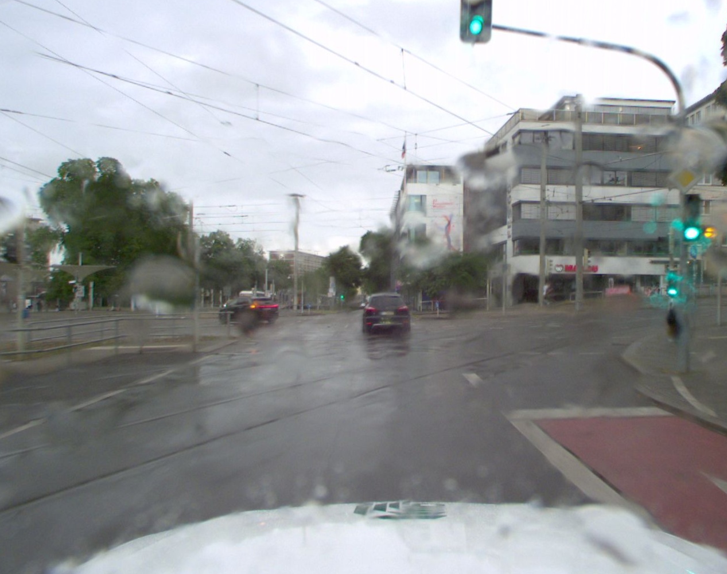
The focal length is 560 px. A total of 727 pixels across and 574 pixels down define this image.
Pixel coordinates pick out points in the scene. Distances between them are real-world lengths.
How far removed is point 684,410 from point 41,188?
8995cm

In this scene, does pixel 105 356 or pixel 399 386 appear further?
pixel 105 356

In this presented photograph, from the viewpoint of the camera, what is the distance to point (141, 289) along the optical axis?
73.2 metres

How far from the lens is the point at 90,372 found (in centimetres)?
1153

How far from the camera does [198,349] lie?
15.3 meters

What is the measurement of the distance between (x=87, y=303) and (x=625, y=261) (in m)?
67.8

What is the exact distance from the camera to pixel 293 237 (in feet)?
181

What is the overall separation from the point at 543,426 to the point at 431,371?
4.31 meters

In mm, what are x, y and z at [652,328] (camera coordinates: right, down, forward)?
(10088, 1432, 18830)

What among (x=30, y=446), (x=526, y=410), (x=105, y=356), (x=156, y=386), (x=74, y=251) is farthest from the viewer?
(x=74, y=251)

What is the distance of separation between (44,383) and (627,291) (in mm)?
44577

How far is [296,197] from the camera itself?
181 ft

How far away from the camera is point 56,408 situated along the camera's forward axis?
786cm

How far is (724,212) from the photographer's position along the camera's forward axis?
48.5m

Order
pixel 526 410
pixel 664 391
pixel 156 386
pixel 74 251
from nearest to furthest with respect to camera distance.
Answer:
pixel 526 410 < pixel 664 391 < pixel 156 386 < pixel 74 251

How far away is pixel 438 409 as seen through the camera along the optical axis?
290 inches

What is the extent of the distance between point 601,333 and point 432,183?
45.4 metres

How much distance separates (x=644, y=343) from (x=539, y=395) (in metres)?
7.71

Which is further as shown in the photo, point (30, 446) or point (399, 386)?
point (399, 386)

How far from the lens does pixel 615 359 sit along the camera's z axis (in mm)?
12366

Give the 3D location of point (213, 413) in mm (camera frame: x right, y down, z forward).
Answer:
(-1909, 1605, 7264)

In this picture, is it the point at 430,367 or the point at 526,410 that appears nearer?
the point at 526,410

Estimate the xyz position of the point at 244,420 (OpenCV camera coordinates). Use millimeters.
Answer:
(-1424, 1598, 6847)
